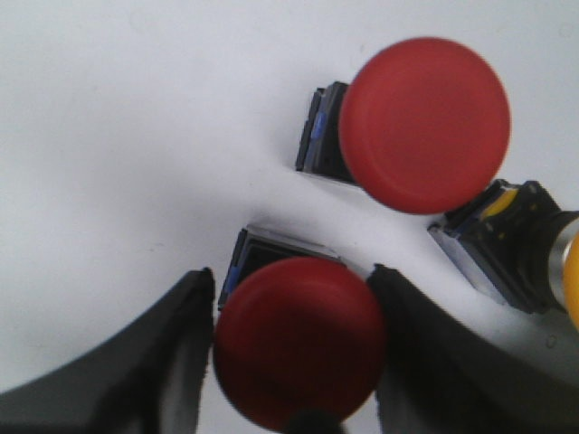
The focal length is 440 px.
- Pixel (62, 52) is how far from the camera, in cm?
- 15.7 cm
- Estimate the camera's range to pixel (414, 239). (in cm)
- 17.8 cm
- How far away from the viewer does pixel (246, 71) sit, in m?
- 0.166 m
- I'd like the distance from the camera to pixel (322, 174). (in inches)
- 5.4 in
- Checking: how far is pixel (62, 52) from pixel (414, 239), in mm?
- 147 mm
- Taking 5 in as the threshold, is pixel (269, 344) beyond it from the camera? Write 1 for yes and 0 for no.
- 0
